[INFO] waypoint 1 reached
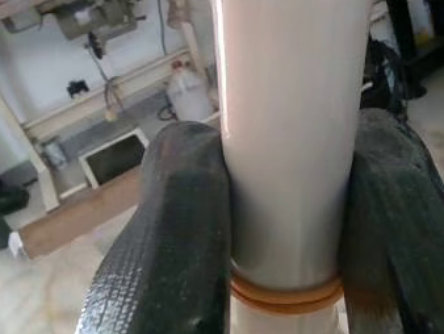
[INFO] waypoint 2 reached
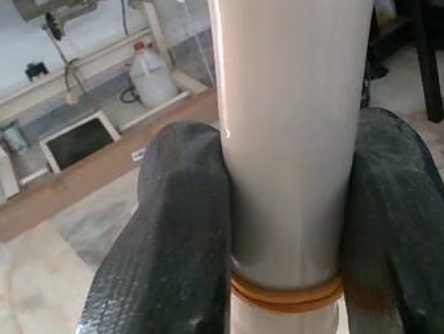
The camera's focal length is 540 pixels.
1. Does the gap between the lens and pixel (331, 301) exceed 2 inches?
yes
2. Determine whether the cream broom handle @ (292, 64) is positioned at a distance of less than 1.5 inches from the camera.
no
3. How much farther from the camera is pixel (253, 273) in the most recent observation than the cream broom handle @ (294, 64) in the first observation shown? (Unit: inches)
1.0
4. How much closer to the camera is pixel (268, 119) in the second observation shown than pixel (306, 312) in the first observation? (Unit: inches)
0.9
